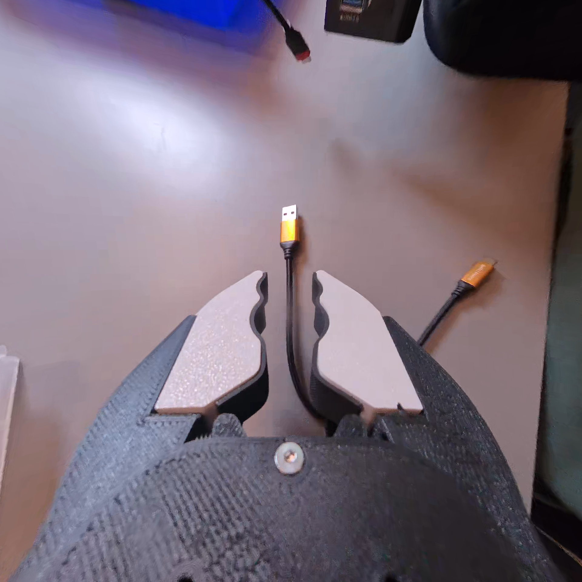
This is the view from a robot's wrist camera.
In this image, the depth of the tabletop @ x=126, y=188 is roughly 19.6 centimeters.
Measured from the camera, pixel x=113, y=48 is 22.4 centimeters away.
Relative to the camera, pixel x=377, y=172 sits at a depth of 19.8 centimeters.
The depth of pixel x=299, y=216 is 19.1 centimeters.
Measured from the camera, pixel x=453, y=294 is 17.3 centimeters away.
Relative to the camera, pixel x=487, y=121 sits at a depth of 20.6 centimeters.
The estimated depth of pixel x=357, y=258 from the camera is 18.3 centimeters.
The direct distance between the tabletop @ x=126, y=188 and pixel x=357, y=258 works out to 19.2 centimeters.
